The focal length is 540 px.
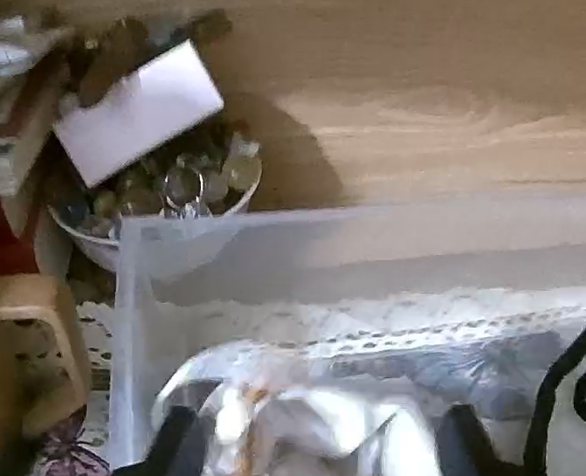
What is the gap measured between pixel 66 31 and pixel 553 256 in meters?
0.256

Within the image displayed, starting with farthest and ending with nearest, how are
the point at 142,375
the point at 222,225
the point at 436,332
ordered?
the point at 436,332, the point at 222,225, the point at 142,375

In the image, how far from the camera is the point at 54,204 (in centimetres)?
23.1

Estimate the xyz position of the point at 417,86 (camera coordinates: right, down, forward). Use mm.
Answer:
(75, -95, 316)

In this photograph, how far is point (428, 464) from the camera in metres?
0.146

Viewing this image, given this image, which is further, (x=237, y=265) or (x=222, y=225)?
(x=237, y=265)

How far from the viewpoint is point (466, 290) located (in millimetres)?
264

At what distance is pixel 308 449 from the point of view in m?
0.149

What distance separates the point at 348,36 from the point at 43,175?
0.590 feet

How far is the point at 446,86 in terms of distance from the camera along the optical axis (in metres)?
0.319

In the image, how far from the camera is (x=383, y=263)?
0.231 m

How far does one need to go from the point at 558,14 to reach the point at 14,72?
0.308m

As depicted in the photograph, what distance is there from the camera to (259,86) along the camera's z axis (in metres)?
0.301

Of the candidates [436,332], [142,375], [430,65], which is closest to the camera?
[142,375]

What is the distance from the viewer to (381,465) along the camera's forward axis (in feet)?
0.490

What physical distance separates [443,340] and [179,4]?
219 mm

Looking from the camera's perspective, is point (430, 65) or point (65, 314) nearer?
point (65, 314)

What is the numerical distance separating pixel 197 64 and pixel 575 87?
0.862 feet

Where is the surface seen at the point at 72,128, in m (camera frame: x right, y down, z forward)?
(-0.096, -0.049, 0.218)

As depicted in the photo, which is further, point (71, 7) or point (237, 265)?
point (71, 7)

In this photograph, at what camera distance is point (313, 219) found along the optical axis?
7.77 inches

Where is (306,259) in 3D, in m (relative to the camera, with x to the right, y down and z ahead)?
(0.006, 0.009, 0.219)

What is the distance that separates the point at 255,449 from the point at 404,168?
0.813 ft
